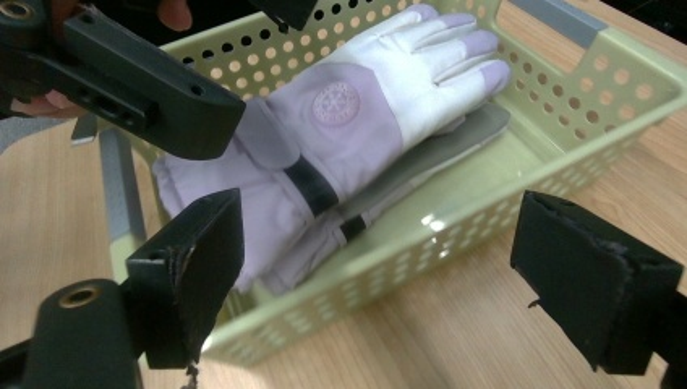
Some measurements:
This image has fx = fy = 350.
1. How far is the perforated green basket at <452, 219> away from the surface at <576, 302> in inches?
approx. 3.1 inches
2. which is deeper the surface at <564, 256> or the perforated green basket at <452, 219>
the perforated green basket at <452, 219>
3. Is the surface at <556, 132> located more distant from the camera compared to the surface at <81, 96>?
yep
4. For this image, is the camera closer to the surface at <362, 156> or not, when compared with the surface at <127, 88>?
nope
